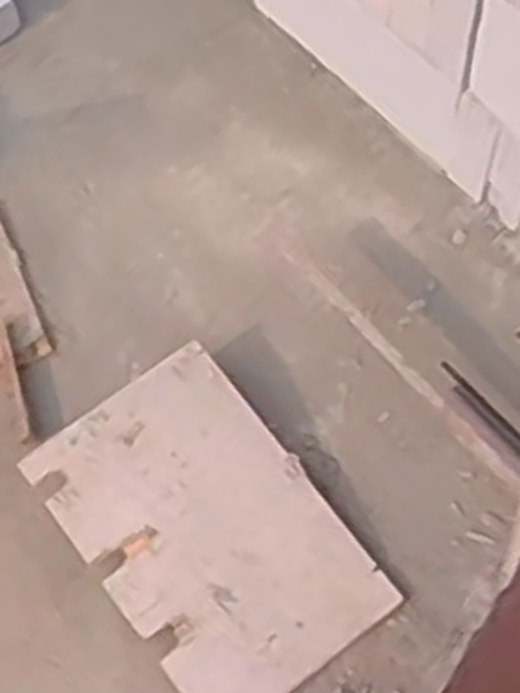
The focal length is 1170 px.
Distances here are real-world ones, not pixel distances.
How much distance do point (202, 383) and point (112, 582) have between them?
294 millimetres

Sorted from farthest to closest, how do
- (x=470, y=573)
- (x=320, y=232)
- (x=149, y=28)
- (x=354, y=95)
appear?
(x=149, y=28) > (x=354, y=95) > (x=320, y=232) > (x=470, y=573)

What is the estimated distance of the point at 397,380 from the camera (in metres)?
1.611

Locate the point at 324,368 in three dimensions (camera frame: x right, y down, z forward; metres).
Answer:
(0.089, 0.031, 1.656)

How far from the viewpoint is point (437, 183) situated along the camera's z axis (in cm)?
180.6

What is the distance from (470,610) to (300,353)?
420 mm

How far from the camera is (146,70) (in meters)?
2.051

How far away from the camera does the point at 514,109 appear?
1.563 m

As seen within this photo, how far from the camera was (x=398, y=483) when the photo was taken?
158.1 cm

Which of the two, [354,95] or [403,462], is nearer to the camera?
[403,462]

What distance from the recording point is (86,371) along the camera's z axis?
1.703 m

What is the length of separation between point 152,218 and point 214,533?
0.497m

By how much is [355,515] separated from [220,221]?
491 mm

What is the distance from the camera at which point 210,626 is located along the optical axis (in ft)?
4.843

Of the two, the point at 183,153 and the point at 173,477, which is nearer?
the point at 173,477

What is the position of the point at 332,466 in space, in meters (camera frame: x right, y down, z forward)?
(0.096, 0.163, 1.595)

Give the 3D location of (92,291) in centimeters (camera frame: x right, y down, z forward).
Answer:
(-26.1, -8.6, 181.4)

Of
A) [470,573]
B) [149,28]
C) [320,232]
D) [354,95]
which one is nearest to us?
[470,573]

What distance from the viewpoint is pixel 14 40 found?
6.573 feet

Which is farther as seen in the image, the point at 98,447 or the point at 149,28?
the point at 149,28

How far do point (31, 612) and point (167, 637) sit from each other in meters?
0.186

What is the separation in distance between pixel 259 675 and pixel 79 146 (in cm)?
84.3
